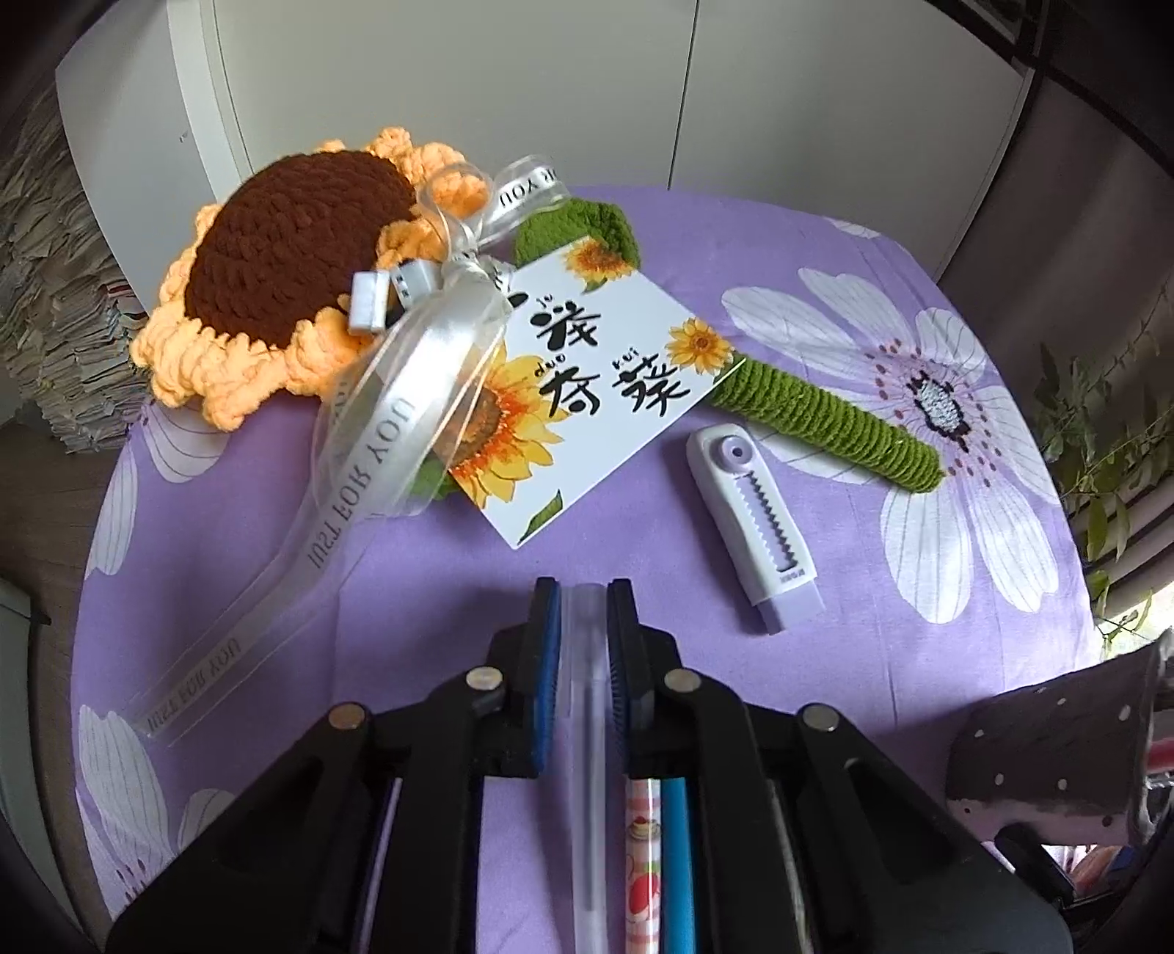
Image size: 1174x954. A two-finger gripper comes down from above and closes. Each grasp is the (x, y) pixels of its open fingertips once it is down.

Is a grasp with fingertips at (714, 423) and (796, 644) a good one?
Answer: No

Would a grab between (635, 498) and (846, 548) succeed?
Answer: No

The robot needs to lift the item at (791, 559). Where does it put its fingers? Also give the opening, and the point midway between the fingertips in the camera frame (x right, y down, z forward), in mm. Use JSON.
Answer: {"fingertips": [[693, 545], [799, 509]], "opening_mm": 47, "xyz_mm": [57, 17, 153]}

